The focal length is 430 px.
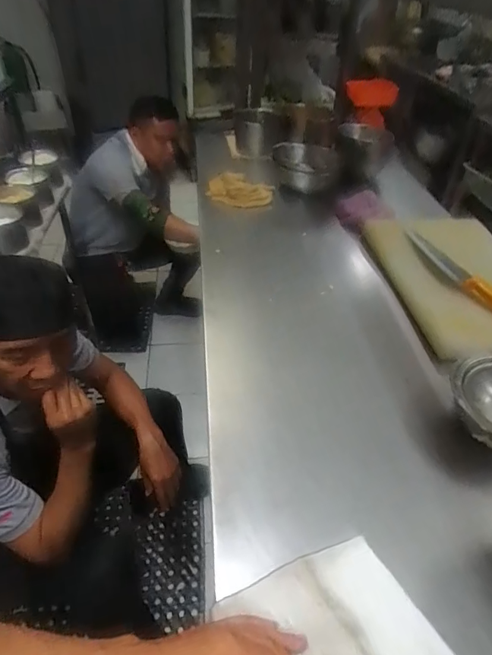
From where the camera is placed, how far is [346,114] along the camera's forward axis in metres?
1.475

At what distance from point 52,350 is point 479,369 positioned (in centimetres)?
66.9

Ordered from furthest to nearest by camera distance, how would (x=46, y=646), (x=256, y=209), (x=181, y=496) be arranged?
(x=181, y=496), (x=256, y=209), (x=46, y=646)

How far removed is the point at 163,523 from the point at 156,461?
510 mm

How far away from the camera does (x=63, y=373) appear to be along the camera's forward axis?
71.2 cm

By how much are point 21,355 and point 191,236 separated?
2.930ft

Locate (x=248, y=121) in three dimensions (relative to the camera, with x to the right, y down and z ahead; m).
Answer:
(0.009, -0.711, 1.472)

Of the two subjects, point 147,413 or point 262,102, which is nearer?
point 147,413

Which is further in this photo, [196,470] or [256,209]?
[196,470]

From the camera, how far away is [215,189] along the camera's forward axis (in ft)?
3.870

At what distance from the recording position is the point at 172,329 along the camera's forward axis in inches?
77.56

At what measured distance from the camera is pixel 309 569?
19.73 inches

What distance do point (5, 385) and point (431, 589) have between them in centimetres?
71.4

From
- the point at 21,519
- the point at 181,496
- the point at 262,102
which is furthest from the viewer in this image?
the point at 262,102

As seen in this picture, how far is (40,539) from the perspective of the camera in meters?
0.791

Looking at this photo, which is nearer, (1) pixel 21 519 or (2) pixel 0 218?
(1) pixel 21 519

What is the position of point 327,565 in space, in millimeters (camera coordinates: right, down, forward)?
(96, 281, 504)

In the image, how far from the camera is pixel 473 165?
7.275 feet

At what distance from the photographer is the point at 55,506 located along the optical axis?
0.784 m

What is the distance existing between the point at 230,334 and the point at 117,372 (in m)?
0.352

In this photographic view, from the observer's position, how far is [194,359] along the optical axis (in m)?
1.874

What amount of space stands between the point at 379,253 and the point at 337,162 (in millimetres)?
324

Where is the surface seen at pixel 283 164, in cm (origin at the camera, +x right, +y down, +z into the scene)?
(11.8, -51.3, 133.9)
